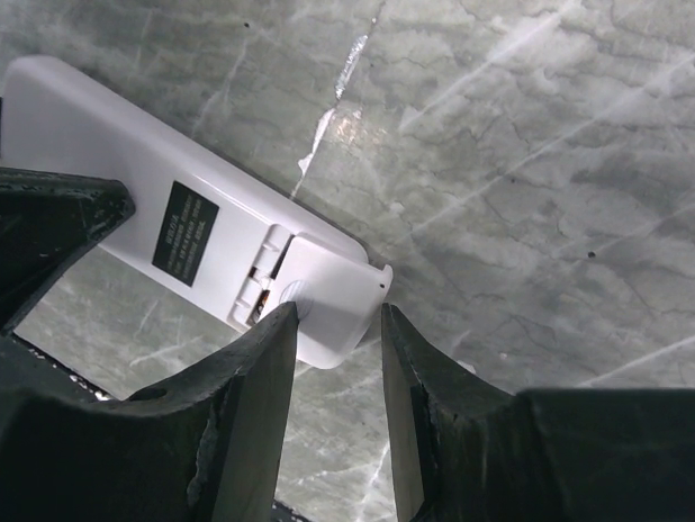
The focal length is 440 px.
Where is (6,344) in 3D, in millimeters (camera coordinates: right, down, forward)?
(-188, 46, 243)

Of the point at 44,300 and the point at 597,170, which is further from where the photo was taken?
the point at 44,300

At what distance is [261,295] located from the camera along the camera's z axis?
15.4 cm

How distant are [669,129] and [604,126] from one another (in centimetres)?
1.5

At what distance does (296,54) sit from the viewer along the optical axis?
13.2 centimetres

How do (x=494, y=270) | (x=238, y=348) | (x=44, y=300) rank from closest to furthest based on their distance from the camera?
(x=238, y=348), (x=494, y=270), (x=44, y=300)

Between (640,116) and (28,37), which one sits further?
(28,37)

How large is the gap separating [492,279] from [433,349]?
5.4 centimetres

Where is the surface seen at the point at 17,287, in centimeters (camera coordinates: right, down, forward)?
(-9.2, 0.7, 12.4)

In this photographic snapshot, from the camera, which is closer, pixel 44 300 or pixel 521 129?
pixel 521 129

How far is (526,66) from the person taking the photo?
116mm

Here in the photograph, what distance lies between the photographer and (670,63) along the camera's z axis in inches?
4.20

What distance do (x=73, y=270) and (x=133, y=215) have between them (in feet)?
0.250

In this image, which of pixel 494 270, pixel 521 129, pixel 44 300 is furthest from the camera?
pixel 44 300

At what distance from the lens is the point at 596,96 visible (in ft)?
0.375

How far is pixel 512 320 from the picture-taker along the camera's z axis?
149 millimetres

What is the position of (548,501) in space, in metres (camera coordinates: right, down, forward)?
(0.013, 0.016, 0.029)

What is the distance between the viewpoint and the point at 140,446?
4.8cm

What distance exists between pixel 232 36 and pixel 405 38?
5.4cm

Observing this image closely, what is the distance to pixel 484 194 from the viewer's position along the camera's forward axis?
0.134 m

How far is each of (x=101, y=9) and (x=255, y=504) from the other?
15.6 cm

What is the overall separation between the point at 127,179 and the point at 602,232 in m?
0.150

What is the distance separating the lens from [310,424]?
0.654 feet
